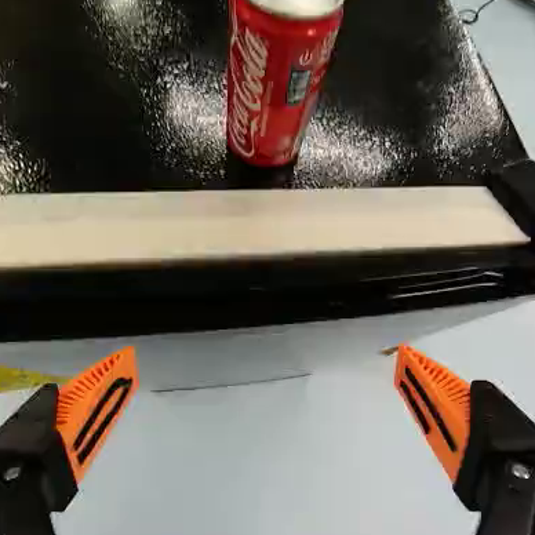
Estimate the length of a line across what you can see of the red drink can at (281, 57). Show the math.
True size ≈ 5.5 cm
Endpoints: (227, 49), (327, 64)
Size in pixels = √((327 − 227)² + (64 − 49)²) = 101 px
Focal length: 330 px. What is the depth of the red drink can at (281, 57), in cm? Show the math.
Depth = focal length × true size ÷ size in pixels = 330 × 5.5 ÷ 101 = 18.0 cm
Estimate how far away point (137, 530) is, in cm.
80.0
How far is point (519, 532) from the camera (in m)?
0.088
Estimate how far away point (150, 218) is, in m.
0.217
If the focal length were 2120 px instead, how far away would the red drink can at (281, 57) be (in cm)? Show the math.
Depth = focal length × true size ÷ size in pixels = 2120 × 5.5 ÷ 101 = 115.4 cm
